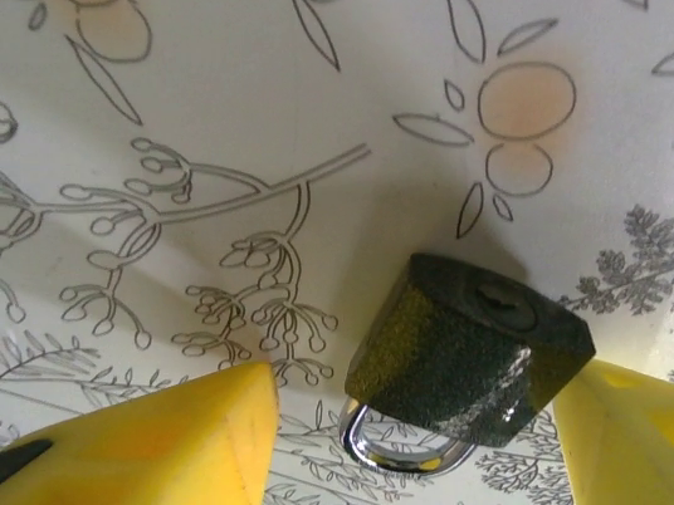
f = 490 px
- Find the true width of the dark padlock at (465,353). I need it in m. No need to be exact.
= 0.03
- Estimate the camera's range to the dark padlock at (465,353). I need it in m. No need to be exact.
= 0.07
